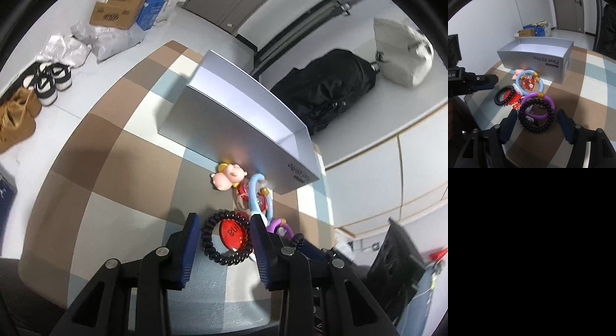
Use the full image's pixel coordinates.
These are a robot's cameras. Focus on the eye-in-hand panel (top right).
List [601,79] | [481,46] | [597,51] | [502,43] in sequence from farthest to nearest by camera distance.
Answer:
1. [502,43]
2. [481,46]
3. [597,51]
4. [601,79]

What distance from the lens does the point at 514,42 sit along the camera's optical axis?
0.235m

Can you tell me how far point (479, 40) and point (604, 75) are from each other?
1.097m

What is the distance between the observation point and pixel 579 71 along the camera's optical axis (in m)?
0.168

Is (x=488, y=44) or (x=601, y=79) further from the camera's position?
(x=488, y=44)

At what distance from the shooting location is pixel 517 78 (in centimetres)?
16.1

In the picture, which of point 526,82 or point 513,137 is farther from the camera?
point 526,82

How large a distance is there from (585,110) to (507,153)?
0.149m

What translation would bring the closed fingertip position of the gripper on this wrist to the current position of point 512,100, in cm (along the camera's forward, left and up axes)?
(1.9, 4.6, 1.4)

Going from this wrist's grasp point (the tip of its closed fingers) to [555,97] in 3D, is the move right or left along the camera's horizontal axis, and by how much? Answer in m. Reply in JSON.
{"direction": "right", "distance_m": 0.032}

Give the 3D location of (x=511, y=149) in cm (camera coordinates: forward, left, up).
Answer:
(9.1, 3.5, -10.1)

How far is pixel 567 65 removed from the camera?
159 millimetres

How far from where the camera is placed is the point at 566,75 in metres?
0.169

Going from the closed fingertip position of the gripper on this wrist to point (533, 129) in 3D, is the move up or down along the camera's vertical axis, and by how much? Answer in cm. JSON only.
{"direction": "down", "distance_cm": 2.0}

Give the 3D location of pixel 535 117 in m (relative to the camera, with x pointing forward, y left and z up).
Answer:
(0.107, -0.004, -0.048)

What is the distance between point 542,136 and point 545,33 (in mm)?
1534

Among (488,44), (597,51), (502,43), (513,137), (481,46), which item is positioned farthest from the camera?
(502,43)

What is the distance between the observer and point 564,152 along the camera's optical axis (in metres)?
0.073

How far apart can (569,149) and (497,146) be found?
9.7cm

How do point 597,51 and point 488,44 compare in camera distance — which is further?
point 488,44

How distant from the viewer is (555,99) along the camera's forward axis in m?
0.136

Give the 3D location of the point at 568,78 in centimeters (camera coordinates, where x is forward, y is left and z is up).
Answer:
(16.1, -7.9, 1.3)

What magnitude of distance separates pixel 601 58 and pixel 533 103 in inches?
10.67

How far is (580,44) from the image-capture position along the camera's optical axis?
1.120 meters

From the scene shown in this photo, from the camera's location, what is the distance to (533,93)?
13.5cm

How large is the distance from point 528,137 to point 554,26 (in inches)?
108.05

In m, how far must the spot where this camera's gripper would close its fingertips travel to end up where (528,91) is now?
0.049
